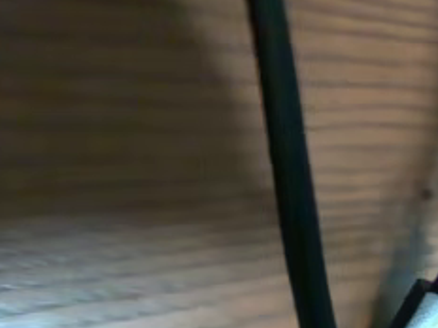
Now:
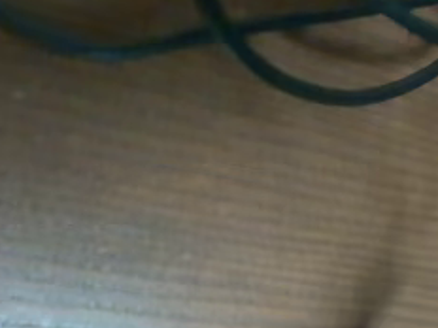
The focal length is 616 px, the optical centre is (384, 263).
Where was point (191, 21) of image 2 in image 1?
out of view
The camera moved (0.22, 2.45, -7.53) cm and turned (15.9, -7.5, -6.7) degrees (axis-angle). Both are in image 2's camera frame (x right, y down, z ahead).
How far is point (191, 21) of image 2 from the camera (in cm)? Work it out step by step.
Match in image 1: out of view, so can't triangulate
Depth by eye ≈ 16.7 cm
